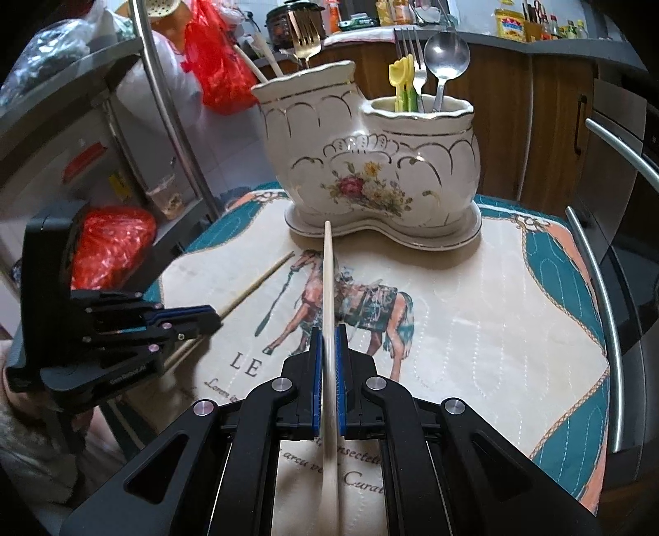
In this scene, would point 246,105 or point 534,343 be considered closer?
point 534,343

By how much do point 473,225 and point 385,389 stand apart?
16.7 centimetres

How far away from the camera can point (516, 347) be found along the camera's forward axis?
12.8 cm

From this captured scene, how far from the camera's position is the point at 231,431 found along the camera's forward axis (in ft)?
0.206

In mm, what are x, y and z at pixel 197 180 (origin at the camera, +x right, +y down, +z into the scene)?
(-303, -209, 495)

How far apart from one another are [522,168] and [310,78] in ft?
3.506

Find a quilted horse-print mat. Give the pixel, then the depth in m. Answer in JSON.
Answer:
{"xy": [474, 297], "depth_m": 0.163}

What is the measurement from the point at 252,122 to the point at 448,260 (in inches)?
47.29

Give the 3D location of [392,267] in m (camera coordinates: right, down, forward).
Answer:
(0.051, -0.004, 0.201)

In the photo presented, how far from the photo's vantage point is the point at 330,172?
17.2cm

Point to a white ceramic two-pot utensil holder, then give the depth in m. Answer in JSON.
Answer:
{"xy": [367, 173], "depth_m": 0.168}

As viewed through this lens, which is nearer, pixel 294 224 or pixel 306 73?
pixel 306 73

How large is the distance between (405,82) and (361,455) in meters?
0.260

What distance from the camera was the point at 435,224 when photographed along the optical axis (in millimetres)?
175

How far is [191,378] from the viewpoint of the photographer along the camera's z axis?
163 mm

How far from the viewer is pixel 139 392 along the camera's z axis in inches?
6.15

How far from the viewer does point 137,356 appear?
4.39 inches

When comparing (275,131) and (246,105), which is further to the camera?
(246,105)

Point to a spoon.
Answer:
(446, 54)

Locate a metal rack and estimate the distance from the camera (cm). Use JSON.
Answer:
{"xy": [174, 125], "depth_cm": 39.5}

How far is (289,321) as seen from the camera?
185 millimetres
